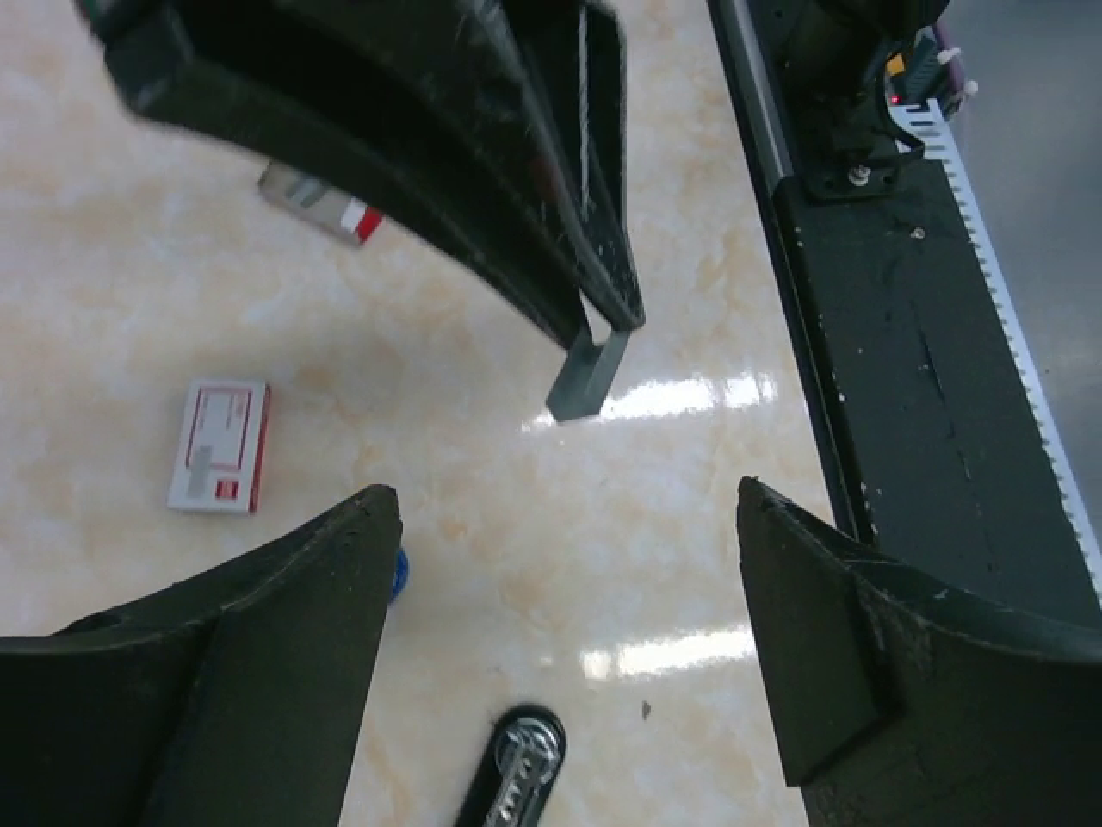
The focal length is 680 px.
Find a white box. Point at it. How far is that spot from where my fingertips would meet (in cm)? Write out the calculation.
Where the fingertips would meet: pixel (564, 501), depth ≈ 14.9 cm
White box: pixel (216, 472), depth ≈ 33.4 cm
Ahead = object depth - fingertip depth = 33.4 - 14.9 = 18.5 cm
Right of the fingertips ≈ -17.2 cm
Down from the fingertips ≈ 1.0 cm
Total distance = √(ahead² + right² + down²) = √(18.5² + (-17.2)² + 1.0²) = 25.3 cm
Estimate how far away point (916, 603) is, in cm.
8.0
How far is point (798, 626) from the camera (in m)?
0.106
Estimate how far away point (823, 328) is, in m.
0.402
